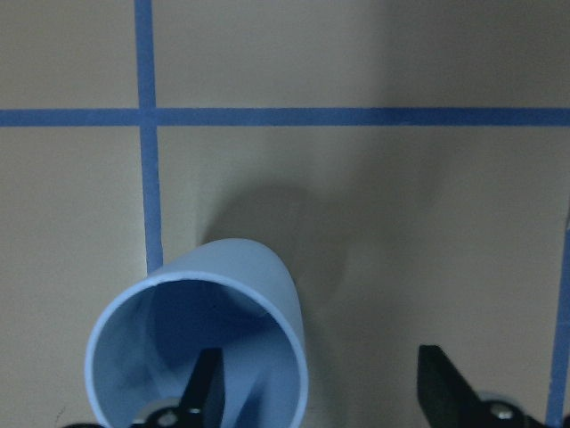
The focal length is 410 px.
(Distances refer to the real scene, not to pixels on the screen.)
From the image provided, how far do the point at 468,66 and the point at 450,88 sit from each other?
0.57 inches

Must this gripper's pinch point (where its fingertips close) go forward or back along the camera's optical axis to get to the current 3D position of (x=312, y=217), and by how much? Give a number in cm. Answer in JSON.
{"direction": "forward", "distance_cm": 7.5}

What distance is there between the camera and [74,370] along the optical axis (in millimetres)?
258

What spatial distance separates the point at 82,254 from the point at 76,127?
74mm

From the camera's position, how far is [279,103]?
226 millimetres

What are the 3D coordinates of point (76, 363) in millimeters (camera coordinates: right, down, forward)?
(-132, 92, 257)

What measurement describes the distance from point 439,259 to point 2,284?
262 mm

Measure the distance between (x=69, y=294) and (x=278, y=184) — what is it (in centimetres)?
14.4

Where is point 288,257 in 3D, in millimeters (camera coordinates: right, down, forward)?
(0, 24, 240)

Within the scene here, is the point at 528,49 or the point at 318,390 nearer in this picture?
the point at 528,49

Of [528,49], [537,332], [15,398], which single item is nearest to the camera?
[528,49]

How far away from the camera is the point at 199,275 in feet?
0.448

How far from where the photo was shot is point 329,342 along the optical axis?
0.812 feet

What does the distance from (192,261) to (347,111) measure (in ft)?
0.392

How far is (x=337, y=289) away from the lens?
24.2 cm

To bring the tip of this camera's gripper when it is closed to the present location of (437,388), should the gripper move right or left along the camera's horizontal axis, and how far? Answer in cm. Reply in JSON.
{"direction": "right", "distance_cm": 3.5}

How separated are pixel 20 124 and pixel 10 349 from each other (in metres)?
0.139

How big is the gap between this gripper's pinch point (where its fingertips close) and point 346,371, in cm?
10.0

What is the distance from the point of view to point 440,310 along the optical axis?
0.792 feet

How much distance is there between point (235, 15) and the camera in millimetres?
220

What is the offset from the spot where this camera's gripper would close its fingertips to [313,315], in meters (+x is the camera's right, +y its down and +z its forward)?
(0.003, 0.001, 0.084)

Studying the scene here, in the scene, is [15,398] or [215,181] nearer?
[215,181]

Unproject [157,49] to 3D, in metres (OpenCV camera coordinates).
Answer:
(-0.071, -0.090, 0.224)

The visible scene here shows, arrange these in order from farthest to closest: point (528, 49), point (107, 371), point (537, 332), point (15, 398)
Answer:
point (15, 398)
point (537, 332)
point (528, 49)
point (107, 371)

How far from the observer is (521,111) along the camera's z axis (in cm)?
22.1

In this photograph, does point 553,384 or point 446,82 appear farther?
point 553,384

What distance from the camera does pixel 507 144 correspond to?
0.737 feet
